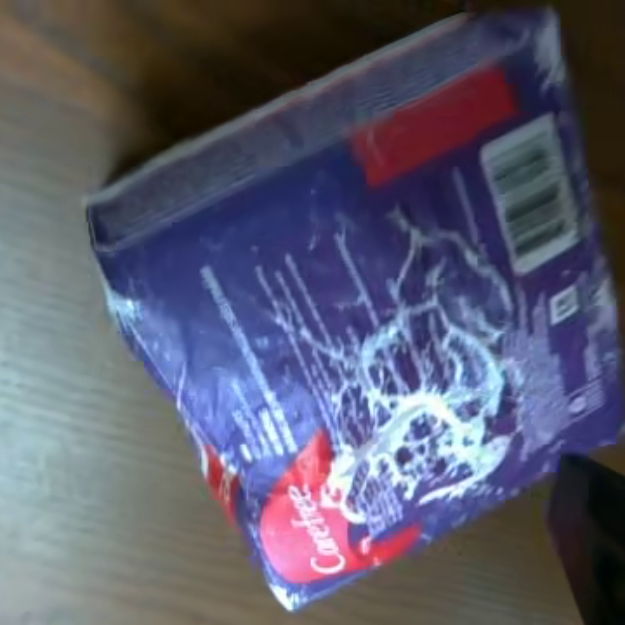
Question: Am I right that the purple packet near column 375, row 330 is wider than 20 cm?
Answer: no

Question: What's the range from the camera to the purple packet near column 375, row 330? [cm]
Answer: 13.2

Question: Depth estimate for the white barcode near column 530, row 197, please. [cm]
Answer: 13.0

